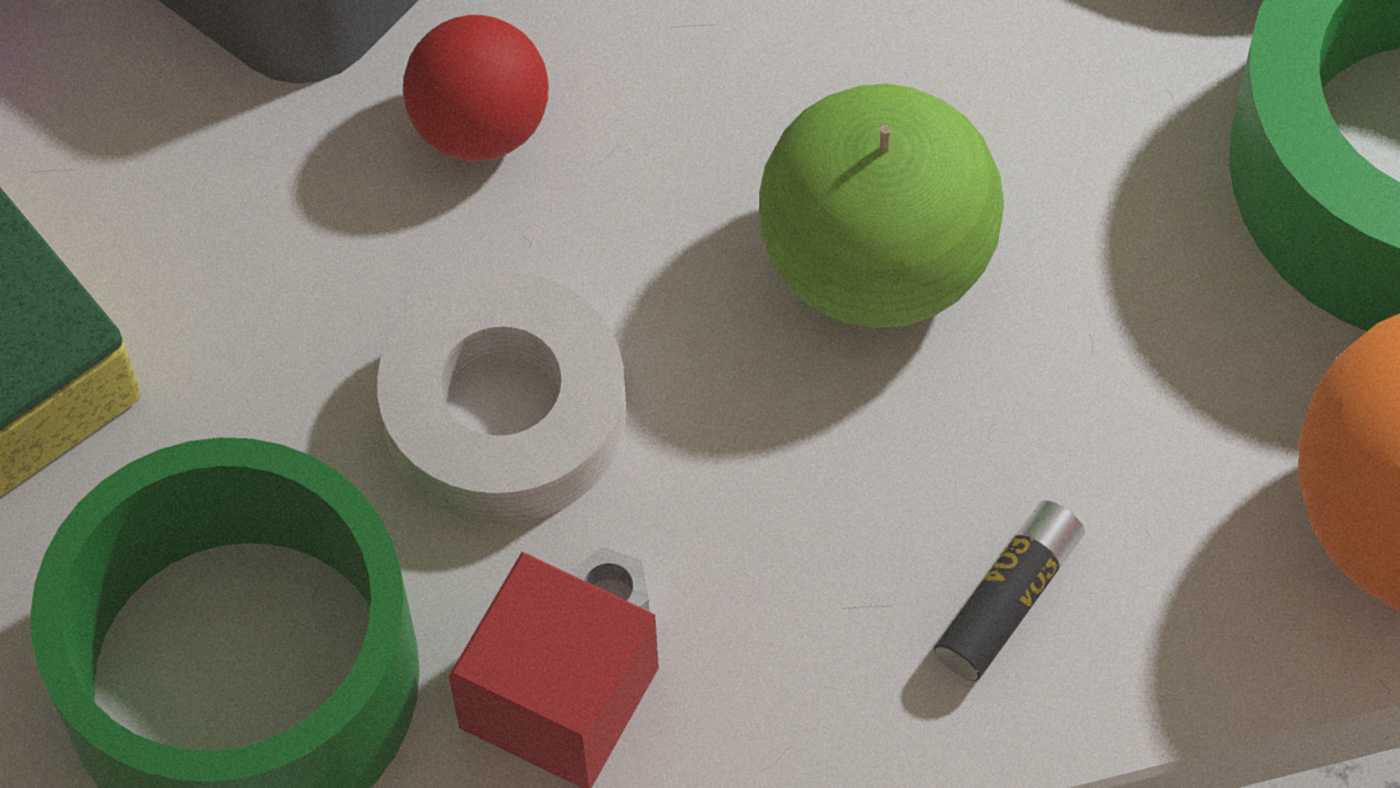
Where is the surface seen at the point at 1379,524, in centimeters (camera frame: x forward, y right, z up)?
(89.9, 16.7, -3.2)

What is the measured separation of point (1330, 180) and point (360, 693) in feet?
0.93

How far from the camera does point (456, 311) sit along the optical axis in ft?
3.18

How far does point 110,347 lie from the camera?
3.108 ft

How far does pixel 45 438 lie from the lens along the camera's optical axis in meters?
0.96

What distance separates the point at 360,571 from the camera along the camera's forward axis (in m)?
0.94

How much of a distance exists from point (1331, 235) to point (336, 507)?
26.7cm

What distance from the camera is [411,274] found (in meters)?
1.00

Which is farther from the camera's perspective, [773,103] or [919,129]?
[773,103]

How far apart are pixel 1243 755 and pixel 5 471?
12.95 inches

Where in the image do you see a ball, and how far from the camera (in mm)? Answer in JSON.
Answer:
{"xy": [475, 88], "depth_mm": 979}

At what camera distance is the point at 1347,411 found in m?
0.91

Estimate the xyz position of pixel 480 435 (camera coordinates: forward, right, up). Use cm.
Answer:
(95.4, -5.7, -1.1)

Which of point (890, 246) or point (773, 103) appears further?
point (773, 103)

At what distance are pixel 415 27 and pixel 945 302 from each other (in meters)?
0.18

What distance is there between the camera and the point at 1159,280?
0.99 meters

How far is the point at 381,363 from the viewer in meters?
0.96
